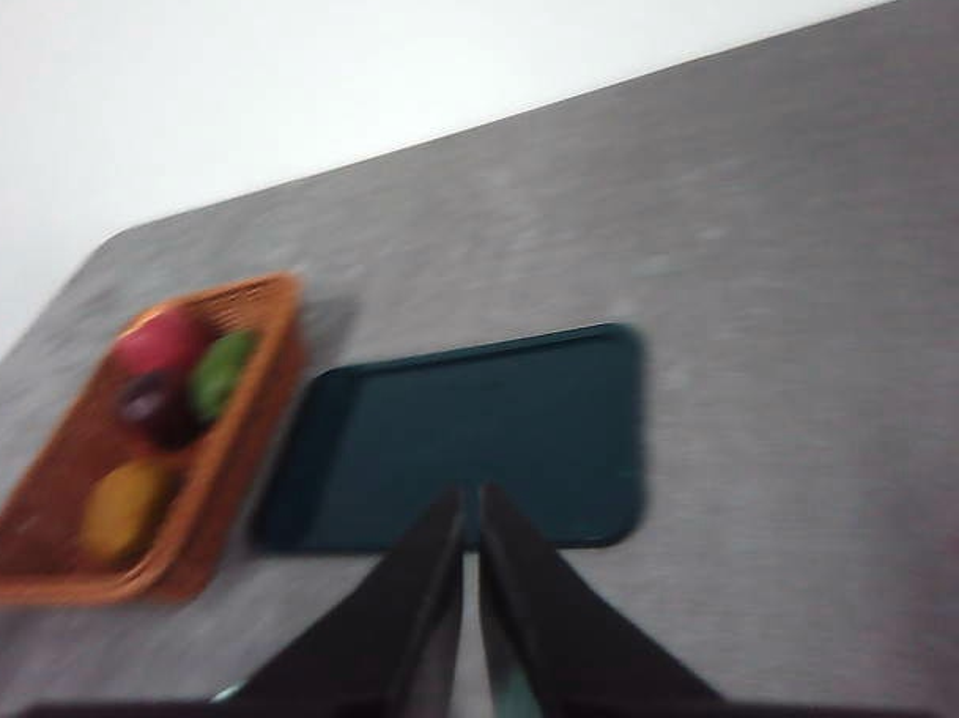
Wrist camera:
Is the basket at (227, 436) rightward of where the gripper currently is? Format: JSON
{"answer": false}
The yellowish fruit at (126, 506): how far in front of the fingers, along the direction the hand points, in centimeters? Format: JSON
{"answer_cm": 30.0}
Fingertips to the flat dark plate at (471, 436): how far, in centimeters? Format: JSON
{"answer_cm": 34.4}
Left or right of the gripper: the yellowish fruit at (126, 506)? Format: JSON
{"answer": "left"}
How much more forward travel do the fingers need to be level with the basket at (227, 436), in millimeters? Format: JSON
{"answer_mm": 313}
